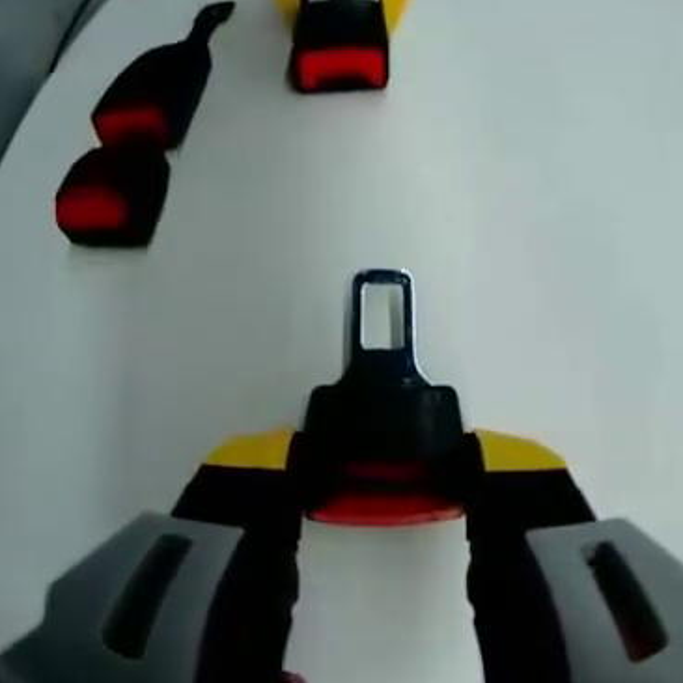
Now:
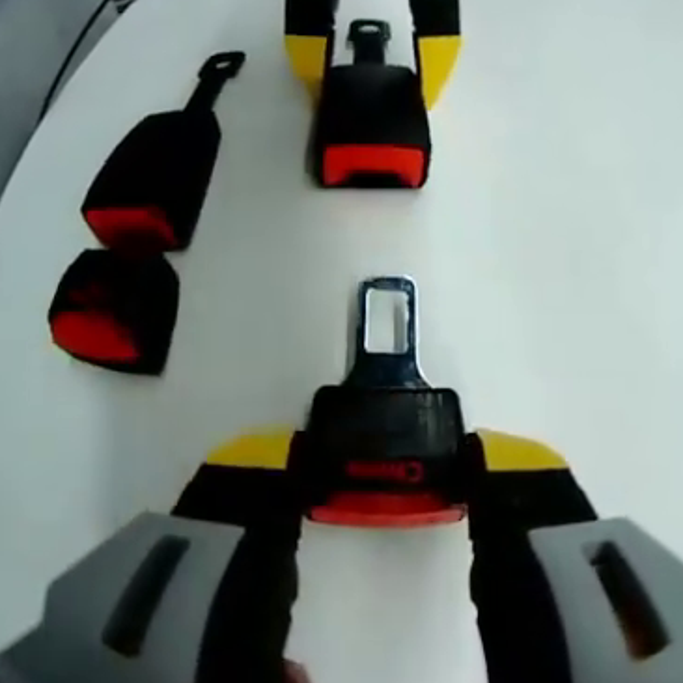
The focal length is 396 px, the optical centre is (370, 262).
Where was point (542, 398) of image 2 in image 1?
[497, 265]
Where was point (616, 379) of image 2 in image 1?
[574, 257]
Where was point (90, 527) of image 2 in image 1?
[72, 403]
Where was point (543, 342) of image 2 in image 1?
[497, 217]
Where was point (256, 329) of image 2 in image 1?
[235, 205]
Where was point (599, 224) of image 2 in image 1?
[555, 127]
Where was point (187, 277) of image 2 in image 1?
[178, 170]
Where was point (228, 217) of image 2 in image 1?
[216, 123]
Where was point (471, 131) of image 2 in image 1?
[434, 53]
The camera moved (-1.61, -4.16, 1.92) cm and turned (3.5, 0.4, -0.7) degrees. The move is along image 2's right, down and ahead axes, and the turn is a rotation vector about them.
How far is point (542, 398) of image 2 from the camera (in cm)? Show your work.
Match in image 1: (497, 265)
Lens distortion: too large to triangulate
Estimated depth ~ 13.8 cm
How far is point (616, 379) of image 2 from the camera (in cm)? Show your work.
Match in image 1: (574, 257)
Lens distortion: too large to triangulate
Estimated depth ~ 14.1 cm
